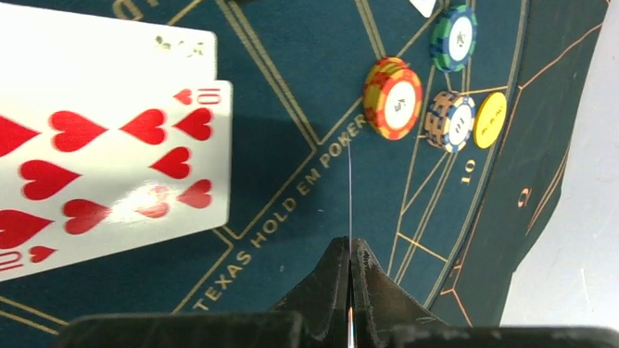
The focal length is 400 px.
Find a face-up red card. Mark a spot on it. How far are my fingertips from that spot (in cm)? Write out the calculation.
Where the fingertips would meet: at (348, 270), depth: about 14.8 cm
Face-up red card: at (94, 161), depth: about 13.3 cm
Forward = object depth - fingertip depth = 13.3 - 14.8 = -1.5 cm
Right of the fingertips: about -8.5 cm
Down from the fingertips: about -3.9 cm
Distance = sqrt(forward^2 + right^2 + down^2) = sqrt((-1.5)^2 + (-8.5)^2 + (-3.9)^2) = 9.5 cm
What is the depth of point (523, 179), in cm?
48.0
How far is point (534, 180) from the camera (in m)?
0.515
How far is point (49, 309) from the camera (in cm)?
13.8
